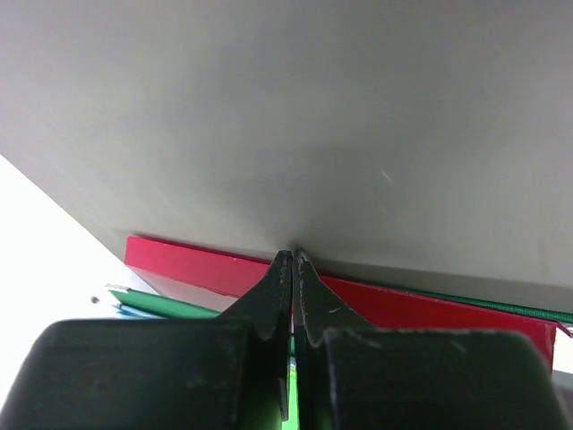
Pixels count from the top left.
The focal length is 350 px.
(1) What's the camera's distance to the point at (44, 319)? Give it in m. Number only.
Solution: 0.259
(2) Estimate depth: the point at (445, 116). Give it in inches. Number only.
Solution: 2.9
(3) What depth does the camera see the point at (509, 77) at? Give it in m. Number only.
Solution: 0.063
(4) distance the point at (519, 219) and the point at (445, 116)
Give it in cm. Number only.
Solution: 3.5
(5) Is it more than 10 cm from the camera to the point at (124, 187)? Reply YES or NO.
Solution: YES
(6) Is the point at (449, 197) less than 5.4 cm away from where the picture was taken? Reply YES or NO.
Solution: NO
